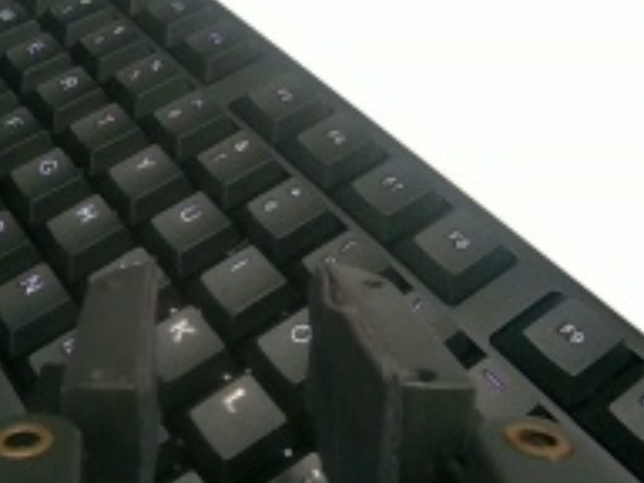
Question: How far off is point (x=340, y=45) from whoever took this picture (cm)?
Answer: 23.1 centimetres

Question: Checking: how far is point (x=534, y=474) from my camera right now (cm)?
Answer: 6.7 centimetres

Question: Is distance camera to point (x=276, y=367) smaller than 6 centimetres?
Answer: no

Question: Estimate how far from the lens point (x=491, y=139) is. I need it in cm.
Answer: 21.1 centimetres

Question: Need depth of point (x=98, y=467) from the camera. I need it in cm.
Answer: 7.1 centimetres

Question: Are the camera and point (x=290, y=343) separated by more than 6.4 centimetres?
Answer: yes

